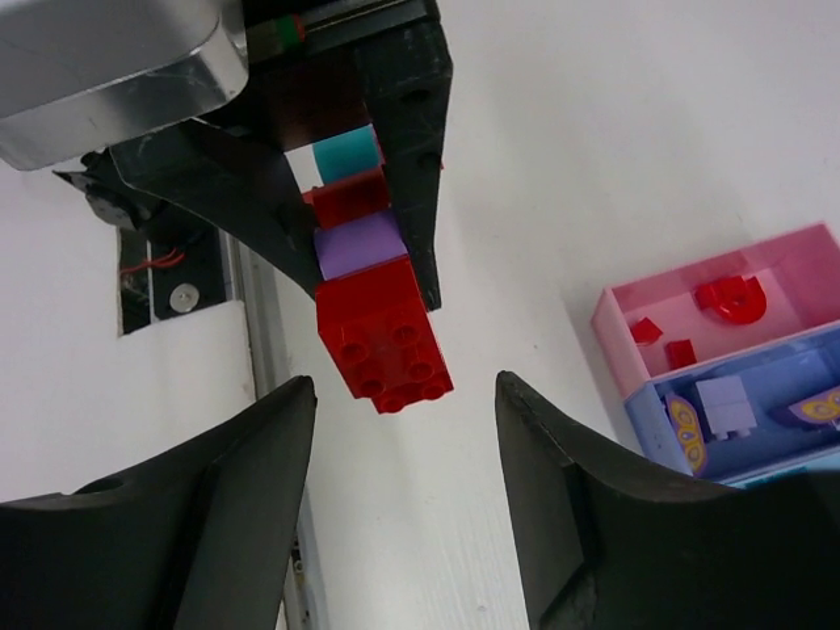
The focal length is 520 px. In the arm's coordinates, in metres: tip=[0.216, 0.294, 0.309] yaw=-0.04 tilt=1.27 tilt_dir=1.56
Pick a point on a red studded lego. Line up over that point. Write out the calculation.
Red studded lego: at (374, 328)
Going straight down, the gripper lands at: (414, 404)
Error right in the picture ≈ -0.009 m
Error up in the picture ≈ 0.018 m
Picture right, in the arm's axes = (cos(yaw), sin(yaw)) = (cos(-0.04), sin(-0.04)) = (0.999, -0.040)
Picture up, in the arm's axes = (-sin(yaw), cos(yaw)) = (0.040, 0.999)
Move = error right × picture right + error up × picture up = -0.009 × (0.999, -0.040) + 0.018 × (0.040, 0.999) = (-0.008, 0.018) m
New position = tip + move = (0.216, 0.294) + (-0.008, 0.018) = (0.208, 0.312) m
Length of the move = √((-0.008)² + 0.018²) = 0.01970 m
Lined up already (within 0.02 m)? 0.01970 < 0.02, so yes
